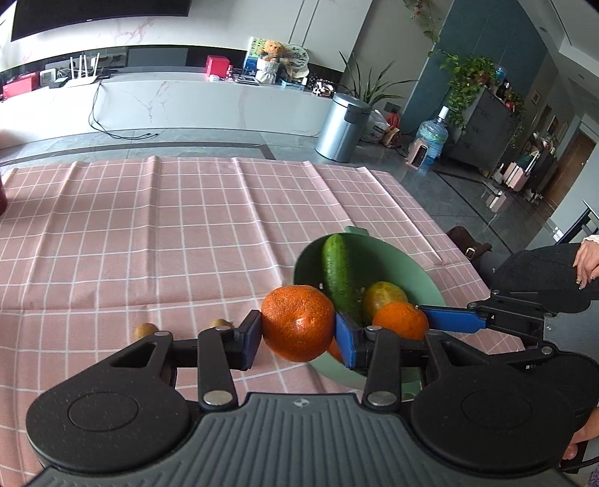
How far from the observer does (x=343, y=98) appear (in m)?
1.45

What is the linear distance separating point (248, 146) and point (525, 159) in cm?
394.2

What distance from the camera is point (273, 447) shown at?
4.4 centimetres

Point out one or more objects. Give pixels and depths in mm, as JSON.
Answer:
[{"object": "green bowl", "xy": [419, 274], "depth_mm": 343}]

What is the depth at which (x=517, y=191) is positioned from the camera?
3416 mm

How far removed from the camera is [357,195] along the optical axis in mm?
597

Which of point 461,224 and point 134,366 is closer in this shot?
point 134,366

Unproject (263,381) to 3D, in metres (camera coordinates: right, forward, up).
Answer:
(-0.039, 0.265, -0.135)

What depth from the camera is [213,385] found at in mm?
64

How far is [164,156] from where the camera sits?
1.22 m

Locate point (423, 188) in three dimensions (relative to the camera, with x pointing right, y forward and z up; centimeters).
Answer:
(91.1, 189.7, 46.0)

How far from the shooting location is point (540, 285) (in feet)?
1.40

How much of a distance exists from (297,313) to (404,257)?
255 millimetres

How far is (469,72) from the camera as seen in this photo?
1863mm

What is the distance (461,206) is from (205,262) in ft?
7.09

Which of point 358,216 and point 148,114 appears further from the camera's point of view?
point 148,114

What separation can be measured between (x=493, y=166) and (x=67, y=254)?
407.4cm
